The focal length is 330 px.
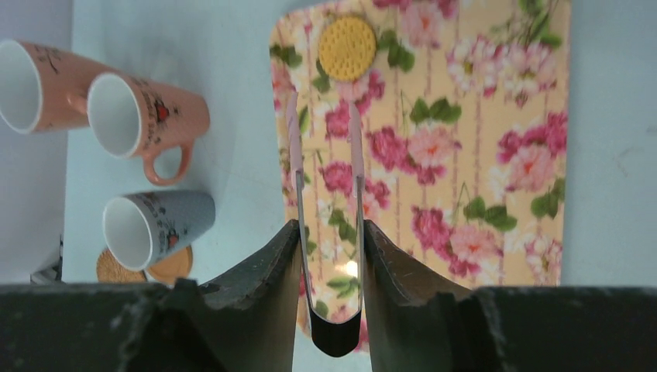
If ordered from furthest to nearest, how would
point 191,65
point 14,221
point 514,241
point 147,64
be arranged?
point 14,221
point 147,64
point 191,65
point 514,241

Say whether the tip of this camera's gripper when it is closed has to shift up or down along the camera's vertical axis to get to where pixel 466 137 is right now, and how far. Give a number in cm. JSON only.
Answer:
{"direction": "up", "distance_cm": 5.3}

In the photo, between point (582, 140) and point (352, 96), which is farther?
point (352, 96)

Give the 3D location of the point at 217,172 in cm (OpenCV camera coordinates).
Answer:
(-12.0, -1.5, 35.2)

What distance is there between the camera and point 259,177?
1.084 ft

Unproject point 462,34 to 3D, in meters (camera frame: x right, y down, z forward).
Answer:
(0.092, -0.107, 0.233)

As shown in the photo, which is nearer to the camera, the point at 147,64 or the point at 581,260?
the point at 581,260

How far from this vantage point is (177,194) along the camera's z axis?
32.7 cm

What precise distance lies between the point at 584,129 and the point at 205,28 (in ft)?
1.09

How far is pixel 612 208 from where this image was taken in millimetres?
217

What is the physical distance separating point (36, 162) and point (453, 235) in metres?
0.59

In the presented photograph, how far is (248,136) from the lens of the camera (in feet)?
1.07

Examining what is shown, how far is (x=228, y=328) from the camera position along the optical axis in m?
0.05

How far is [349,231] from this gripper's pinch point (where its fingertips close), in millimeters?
149

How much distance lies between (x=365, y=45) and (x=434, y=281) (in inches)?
8.78

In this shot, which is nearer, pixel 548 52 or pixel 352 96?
pixel 548 52

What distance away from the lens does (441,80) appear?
24.3cm

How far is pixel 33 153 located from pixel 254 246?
0.40 meters

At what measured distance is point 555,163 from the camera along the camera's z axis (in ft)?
0.71

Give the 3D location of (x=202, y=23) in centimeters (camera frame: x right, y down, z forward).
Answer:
(-12.7, -16.1, 32.6)

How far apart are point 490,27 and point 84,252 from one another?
570 mm

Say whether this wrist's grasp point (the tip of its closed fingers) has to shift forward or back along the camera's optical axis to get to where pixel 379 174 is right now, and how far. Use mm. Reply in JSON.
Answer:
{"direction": "forward", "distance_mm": 125}

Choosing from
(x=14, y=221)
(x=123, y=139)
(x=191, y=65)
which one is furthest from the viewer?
(x=14, y=221)

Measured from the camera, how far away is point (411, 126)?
0.26 metres

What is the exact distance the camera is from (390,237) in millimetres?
280

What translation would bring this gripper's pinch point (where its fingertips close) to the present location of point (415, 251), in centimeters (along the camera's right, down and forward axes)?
(7.0, 3.5, 12.4)

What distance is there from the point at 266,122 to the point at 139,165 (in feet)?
0.64
